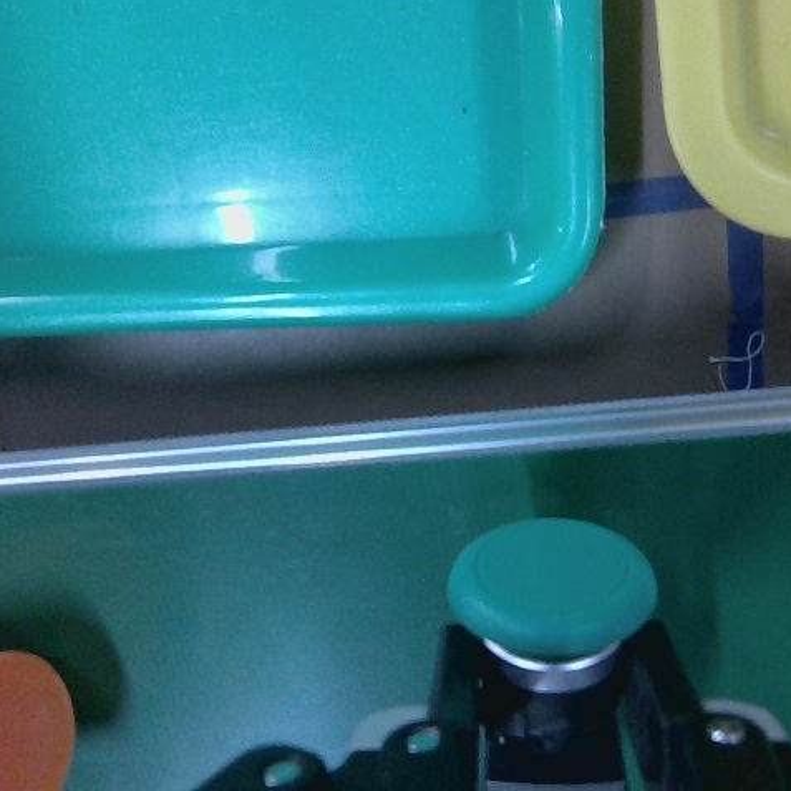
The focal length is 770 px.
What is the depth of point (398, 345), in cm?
25.6
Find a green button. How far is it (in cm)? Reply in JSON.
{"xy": [551, 587], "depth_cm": 14.5}
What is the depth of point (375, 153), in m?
0.24
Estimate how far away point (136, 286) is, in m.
0.24
